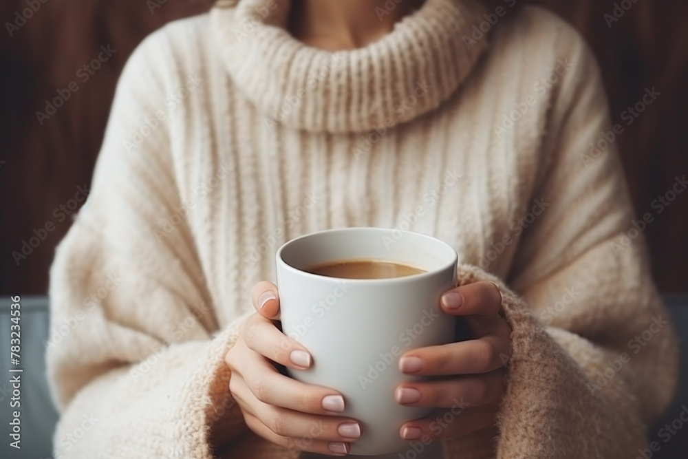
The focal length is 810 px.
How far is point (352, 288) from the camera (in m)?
0.38
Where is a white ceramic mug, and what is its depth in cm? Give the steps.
Location: (365, 321)
Endpoints: (357, 228), (378, 453)
Size in pixels = √((378 - 357)² + (453 - 228)²) = 226 px
Real size ≈ 11.1 cm
Distance from the camera = focal length · real size / size in pixels = 810 · 11.1 / 226 = 39.8 cm
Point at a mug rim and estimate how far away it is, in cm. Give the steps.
Location: (369, 280)
Endpoints: (275, 255), (457, 259)
Size in pixels = √((457 - 275)² + (259 - 255)²) = 182 px
Real size ≈ 8.9 cm
Distance from the camera = focal length · real size / size in pixels = 810 · 8.9 / 182 = 39.6 cm
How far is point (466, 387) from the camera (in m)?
0.43
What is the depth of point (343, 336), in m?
0.39
